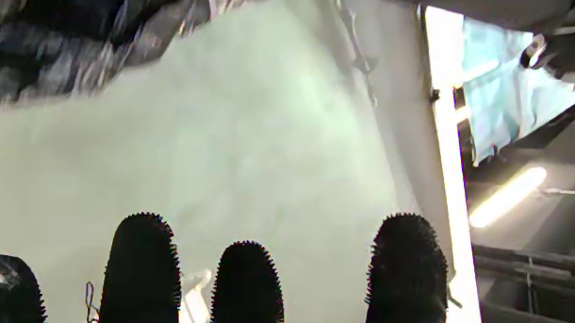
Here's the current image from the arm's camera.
<question>Distance of the point at 491,255 relative to the point at 320,124? Give it in meters. Roughly is fine.</question>
<answer>2.9 m</answer>
<question>Range to the point at 491,255? Give it in meters. Roughly is fine.</question>
<answer>3.6 m</answer>
<question>Camera distance of the point at 155,104? Give it in meters. Roughly is fine.</question>
<answer>0.8 m</answer>
<question>Report the depth value at the point at 563,201. Give it in meters. Roughly is fine.</question>
<answer>3.9 m</answer>
